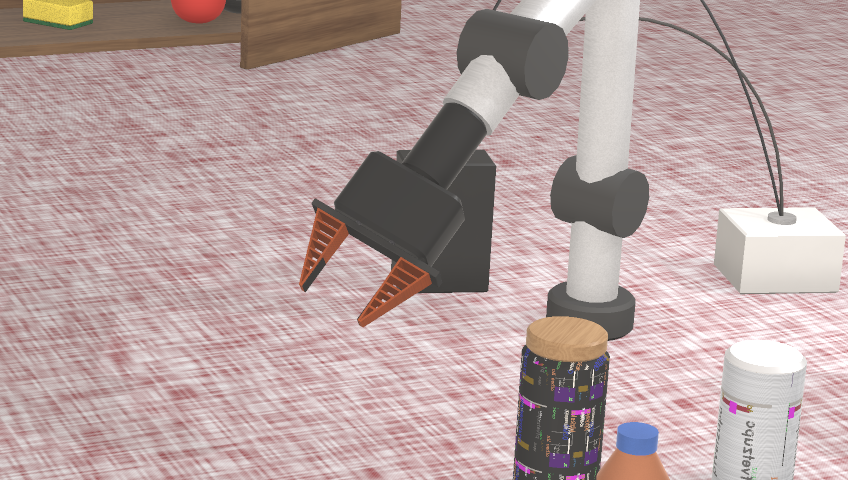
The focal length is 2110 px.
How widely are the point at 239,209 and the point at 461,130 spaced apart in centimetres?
65.6

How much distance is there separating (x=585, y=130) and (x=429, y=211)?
31.2 centimetres

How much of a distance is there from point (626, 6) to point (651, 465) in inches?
22.37

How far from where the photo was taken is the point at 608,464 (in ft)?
5.03

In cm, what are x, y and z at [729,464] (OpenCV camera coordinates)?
(24.8, 18.2, 170.9)

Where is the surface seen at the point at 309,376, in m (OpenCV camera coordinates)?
(-0.104, 0.125, 1.922)

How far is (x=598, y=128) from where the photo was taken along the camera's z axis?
1.99 metres

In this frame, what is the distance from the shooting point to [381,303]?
171.9cm

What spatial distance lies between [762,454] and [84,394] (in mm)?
596

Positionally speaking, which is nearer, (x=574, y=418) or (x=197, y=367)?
(x=574, y=418)

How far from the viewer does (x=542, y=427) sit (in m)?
1.66

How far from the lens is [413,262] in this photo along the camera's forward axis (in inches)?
67.97

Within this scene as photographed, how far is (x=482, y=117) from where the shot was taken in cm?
176.5

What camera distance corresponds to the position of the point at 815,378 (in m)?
1.98

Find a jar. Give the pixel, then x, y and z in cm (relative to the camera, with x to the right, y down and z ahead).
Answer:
(561, 400), at (10.7, 12.5, 164.6)

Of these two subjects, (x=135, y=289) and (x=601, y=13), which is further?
(x=135, y=289)

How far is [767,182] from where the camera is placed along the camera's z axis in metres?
2.57

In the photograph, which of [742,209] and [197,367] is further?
[742,209]
